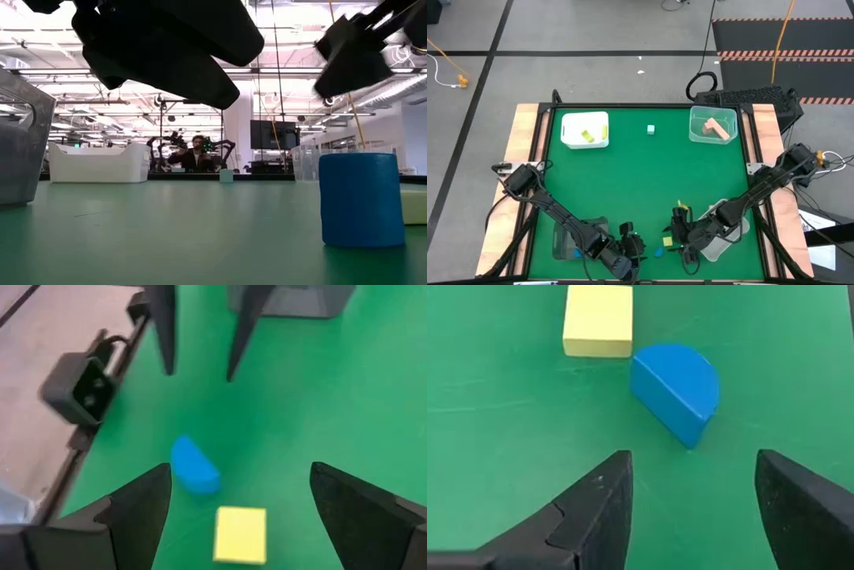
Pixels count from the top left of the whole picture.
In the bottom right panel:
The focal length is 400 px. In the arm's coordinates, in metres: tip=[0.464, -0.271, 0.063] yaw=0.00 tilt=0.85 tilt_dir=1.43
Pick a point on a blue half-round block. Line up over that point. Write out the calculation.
Blue half-round block: pixel (675, 392)
Where the gripper would land: (660, 516)
Offset right in the image ≈ 0.002 m
Offset up in the image ≈ 0.039 m
Image right, in the arm's axes = (cos(yaw), sin(yaw)) = (cos(0.00), sin(0.00)) = (1.000, 0.000)
Image up, in the arm's axes = (-sin(yaw), cos(yaw)) = (0.000, 1.000)
Move = offset right × image right + offset up × image up = 0.002 × (1.000, 0.000) + 0.039 × (0.000, 1.000) = (0.002, 0.039) m
Target = tip + move = (0.464, -0.271) + (0.002, 0.039) = (0.466, -0.232) m
Length of the move = √(0.002² + 0.039²) = 0.039 m
Lined up already (within 0.02 m)? 0.039 ≥ 0.02, so no
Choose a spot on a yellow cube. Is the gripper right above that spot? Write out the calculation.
Yellow cube: pixel (598, 319)
Where the gripper would land: (660, 516)
Offset right in the image ≈ -0.030 m
Offset up in the image ≈ 0.083 m
Image right, in the arm's axes = (cos(yaw), sin(yaw)) = (cos(0.00), sin(0.00)) = (1.000, 0.000)
Image up, in the arm's axes = (-sin(yaw), cos(yaw)) = (0.000, 1.000)
Move = offset right × image right + offset up × image up = -0.030 × (1.000, 0.000) + 0.083 × (0.000, 1.000) = (-0.030, 0.083) m
Target = tip + move = (0.464, -0.271) + (-0.030, 0.083) = (0.434, -0.188) m
Length of the move = √((-0.030)² + 0.083²) = 0.088 m
Lined up (within 0.02 m)? 0.088 ≥ 0.02, so no
